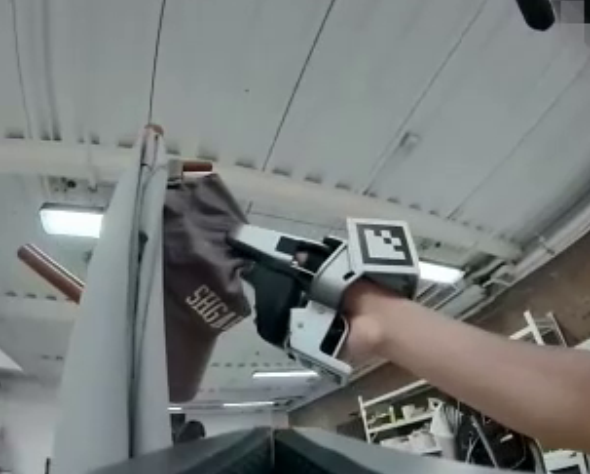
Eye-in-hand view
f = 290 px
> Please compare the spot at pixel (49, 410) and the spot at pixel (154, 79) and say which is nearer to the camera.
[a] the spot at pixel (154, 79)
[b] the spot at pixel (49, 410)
a
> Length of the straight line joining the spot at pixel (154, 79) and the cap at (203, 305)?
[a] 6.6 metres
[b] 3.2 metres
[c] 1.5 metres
c
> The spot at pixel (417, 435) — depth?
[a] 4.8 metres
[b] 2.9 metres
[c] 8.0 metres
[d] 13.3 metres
b
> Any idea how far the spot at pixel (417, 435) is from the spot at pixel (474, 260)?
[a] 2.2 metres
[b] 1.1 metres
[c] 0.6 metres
a
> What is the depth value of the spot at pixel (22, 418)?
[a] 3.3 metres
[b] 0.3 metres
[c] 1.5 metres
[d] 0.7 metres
a
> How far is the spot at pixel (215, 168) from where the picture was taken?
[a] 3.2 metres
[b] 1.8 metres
b
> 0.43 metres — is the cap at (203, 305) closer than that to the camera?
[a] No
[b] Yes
b
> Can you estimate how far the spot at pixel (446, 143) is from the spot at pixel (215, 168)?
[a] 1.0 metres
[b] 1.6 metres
b
